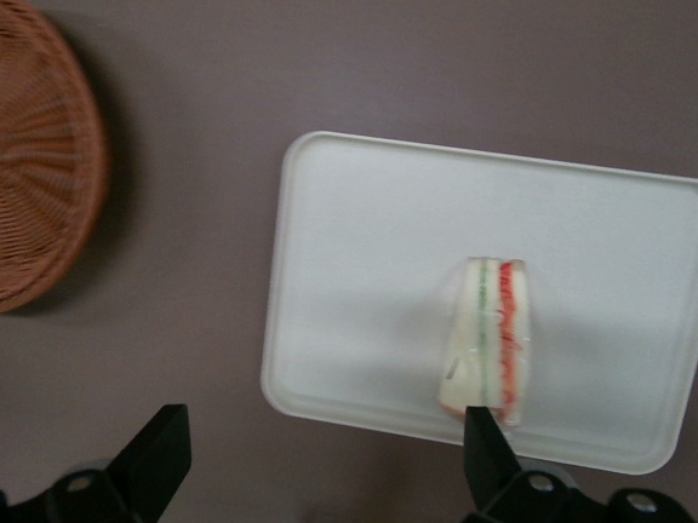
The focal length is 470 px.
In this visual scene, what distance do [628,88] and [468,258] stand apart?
0.19 metres

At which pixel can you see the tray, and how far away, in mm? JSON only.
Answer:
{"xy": [364, 268], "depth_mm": 430}

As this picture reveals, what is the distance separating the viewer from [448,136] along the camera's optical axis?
1.326 feet

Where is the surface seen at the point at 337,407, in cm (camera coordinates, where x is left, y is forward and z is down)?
(1.1, 45.2, 14.0)

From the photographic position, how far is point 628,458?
41.8 cm

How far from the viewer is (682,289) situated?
1.285 feet

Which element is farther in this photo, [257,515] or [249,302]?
[257,515]

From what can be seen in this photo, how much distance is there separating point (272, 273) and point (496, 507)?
36.6 cm

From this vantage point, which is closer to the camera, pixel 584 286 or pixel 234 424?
pixel 584 286

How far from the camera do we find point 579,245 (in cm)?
39.9

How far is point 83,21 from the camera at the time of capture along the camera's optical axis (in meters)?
0.44

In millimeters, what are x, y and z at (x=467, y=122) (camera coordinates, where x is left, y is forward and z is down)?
(-102, 400, -120)

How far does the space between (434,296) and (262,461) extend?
241 millimetres

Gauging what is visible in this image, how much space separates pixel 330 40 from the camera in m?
0.41

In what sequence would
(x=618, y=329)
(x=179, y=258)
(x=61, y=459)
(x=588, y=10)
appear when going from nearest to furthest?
1. (x=588, y=10)
2. (x=618, y=329)
3. (x=179, y=258)
4. (x=61, y=459)

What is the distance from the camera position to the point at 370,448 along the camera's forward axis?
454 millimetres

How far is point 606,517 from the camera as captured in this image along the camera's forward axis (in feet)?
0.32

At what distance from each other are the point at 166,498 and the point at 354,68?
36.7 cm
